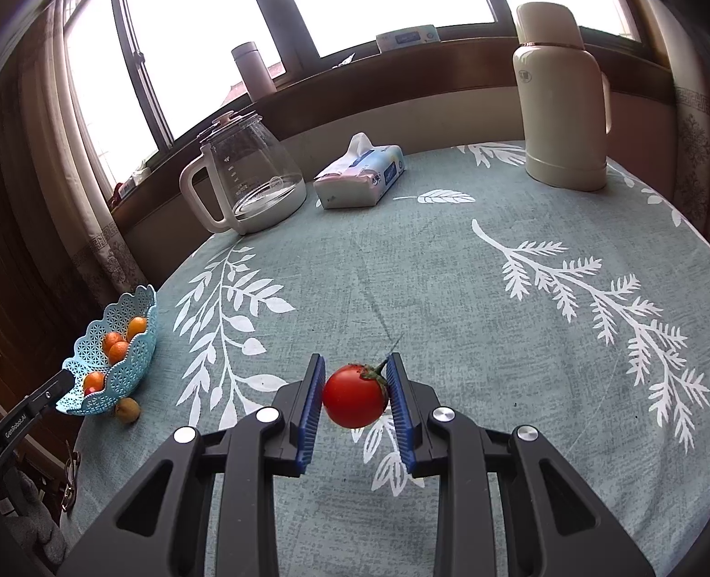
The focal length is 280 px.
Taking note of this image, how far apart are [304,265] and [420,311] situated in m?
0.146

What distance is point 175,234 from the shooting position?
776 millimetres

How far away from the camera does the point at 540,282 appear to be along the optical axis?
176 millimetres

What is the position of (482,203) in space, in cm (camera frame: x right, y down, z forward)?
(14.0, -9.3, 27.5)

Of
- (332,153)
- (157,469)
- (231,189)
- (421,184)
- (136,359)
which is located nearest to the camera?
(157,469)

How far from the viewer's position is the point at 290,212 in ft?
1.491

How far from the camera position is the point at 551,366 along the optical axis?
130 millimetres

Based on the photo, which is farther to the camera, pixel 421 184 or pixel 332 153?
pixel 332 153

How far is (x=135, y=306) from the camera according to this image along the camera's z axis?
0.322 meters

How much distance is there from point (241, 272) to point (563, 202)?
0.398 meters

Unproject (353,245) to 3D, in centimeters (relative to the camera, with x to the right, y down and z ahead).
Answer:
(-0.2, -4.5, 29.3)

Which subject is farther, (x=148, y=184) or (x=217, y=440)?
(x=148, y=184)

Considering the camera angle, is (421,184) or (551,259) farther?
(421,184)

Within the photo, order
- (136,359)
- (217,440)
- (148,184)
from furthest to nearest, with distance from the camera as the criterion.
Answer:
(148,184), (136,359), (217,440)

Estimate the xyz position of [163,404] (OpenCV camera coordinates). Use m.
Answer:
(-0.188, 0.113, 0.209)

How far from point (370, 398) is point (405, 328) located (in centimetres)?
9.5

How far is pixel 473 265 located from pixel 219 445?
0.214m

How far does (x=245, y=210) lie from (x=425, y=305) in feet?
1.185

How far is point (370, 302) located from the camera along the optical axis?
0.227 m

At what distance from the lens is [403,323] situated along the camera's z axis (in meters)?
0.200

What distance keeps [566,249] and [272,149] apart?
436 mm

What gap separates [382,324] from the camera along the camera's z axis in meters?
0.206

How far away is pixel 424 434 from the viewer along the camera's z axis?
0.238ft
